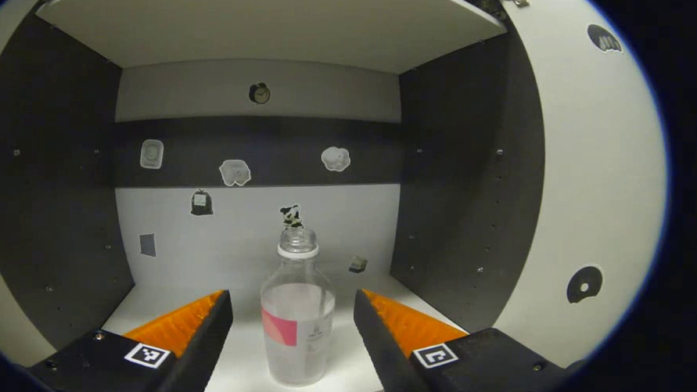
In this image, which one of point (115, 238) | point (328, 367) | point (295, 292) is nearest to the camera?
point (295, 292)

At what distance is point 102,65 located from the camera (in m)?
0.16

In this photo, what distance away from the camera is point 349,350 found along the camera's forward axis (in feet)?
0.81

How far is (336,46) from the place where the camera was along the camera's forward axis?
284 mm

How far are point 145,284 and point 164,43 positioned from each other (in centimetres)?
43.1

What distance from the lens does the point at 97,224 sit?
20.0cm

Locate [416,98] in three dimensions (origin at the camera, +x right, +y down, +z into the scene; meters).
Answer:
(0.117, -0.172, 0.366)

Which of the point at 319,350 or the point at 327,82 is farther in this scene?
the point at 327,82

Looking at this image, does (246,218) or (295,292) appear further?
(246,218)

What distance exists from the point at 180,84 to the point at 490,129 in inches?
16.31

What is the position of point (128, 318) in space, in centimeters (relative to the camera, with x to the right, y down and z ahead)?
(-28.5, 20.5, 20.3)

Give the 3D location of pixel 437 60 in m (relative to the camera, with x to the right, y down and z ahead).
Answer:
(0.145, -0.220, 0.305)

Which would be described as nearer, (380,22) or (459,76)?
(380,22)

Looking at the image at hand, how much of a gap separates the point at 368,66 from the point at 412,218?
289 mm

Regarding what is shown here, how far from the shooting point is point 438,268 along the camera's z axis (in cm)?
33.7

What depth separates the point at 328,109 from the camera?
0.35 metres

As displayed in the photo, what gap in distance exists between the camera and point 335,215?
0.39m

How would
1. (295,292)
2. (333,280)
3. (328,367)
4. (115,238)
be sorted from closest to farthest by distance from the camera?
(295,292)
(328,367)
(115,238)
(333,280)

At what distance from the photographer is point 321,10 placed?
0.624 feet

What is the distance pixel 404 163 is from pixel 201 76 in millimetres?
356

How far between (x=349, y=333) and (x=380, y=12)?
0.43 metres

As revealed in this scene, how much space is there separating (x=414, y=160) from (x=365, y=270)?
0.23 meters

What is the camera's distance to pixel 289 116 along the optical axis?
1.092 feet
